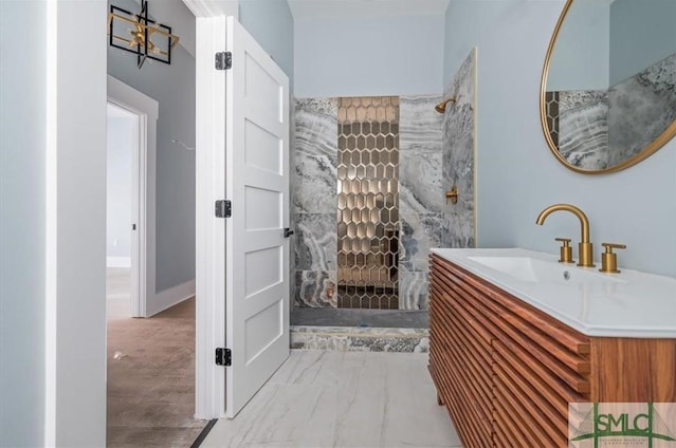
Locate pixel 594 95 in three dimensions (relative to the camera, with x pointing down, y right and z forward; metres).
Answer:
(-0.43, 0.85, 1.22)

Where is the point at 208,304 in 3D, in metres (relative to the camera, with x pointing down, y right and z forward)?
(0.40, -0.64, 1.82)

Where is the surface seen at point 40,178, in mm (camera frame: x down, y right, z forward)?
(-101, -656, 814)

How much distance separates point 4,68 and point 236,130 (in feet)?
3.70

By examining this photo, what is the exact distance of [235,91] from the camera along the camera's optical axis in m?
1.83

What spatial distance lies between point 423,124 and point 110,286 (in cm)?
439

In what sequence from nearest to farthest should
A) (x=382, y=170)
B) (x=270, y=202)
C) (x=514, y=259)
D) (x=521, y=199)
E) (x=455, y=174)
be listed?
(x=514, y=259) → (x=521, y=199) → (x=270, y=202) → (x=455, y=174) → (x=382, y=170)

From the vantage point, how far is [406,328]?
2785mm

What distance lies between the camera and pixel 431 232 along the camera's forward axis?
3362 mm

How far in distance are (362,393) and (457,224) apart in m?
1.44

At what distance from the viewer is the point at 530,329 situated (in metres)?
0.74

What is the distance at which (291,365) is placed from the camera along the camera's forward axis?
2490mm

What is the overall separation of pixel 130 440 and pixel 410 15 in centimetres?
368

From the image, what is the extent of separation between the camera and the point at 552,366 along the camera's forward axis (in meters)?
0.65

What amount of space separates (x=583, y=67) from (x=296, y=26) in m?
2.81

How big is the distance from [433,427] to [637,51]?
166 centimetres

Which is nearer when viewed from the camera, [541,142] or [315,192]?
[541,142]

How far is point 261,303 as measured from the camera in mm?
2154

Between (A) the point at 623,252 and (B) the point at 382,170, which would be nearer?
(A) the point at 623,252

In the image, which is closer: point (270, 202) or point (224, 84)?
point (224, 84)

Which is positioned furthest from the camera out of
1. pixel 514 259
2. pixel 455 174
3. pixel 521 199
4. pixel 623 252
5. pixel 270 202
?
pixel 455 174

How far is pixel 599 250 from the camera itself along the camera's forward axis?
1.21 m

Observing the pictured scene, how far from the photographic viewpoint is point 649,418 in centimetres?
54
